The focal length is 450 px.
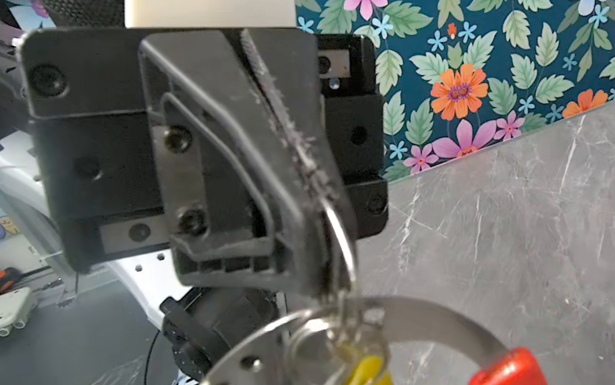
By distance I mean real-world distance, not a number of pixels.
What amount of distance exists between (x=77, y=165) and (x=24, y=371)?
1.992 ft

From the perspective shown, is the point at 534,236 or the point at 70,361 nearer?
the point at 534,236

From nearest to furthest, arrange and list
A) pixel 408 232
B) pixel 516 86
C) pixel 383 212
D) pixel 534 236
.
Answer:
1. pixel 383 212
2. pixel 534 236
3. pixel 408 232
4. pixel 516 86

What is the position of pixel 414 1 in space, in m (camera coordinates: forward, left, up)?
(0.646, -0.161, 0.265)

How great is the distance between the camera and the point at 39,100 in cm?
12.7

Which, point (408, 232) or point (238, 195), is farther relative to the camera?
point (408, 232)

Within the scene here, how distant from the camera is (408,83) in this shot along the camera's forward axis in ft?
2.325

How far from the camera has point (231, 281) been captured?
11.7cm

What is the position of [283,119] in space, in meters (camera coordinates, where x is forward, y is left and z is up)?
(0.097, 0.004, 0.014)

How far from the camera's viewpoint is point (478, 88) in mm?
724

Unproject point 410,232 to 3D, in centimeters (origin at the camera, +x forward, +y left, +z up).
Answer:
(61.2, -14.7, -5.1)

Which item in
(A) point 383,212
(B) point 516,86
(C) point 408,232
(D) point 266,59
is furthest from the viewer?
(B) point 516,86

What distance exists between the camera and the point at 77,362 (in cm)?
62.7

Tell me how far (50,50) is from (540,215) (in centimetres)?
56.7

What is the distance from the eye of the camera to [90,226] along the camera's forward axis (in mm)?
148

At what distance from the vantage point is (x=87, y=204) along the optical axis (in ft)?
0.470

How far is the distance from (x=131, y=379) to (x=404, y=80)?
1.697ft

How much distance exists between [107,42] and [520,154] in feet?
2.160

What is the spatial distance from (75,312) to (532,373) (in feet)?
2.329

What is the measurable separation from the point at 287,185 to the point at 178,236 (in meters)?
0.064

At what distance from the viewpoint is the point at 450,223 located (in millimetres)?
598

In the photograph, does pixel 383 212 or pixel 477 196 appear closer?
pixel 383 212

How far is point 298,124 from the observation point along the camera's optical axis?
0.095 m
